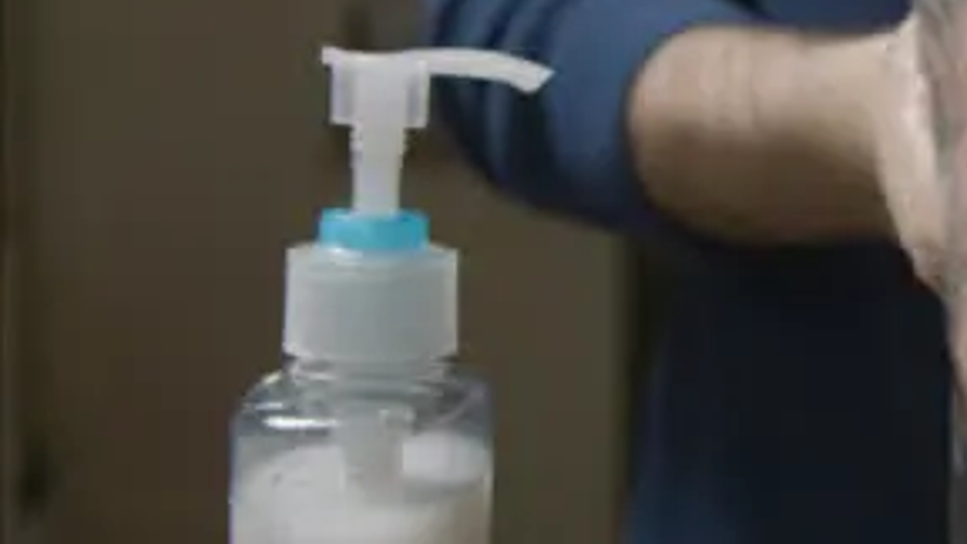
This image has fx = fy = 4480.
From the camera's point of view, is the white pump head at pixel (377,236) more than 200 cm away? no
From the camera's point of view, is the point at (414,340) more than 200 cm away? no
From the camera's point of view, is the point at (820,357) more than 200 cm away? no
From the camera's point of view, is the point at (569,149) more than 40 cm away? yes
From the camera's point of view, is the point at (757,377) more than 200 cm away? no
how far is it the white pump head at pixel (377,236) to the point at (757,377)
Roughly is fine. I get 18 cm.
Calculate the distance from the point at (414,340) to the point at (569,149). Roughly is fine. I'd say 15 cm.
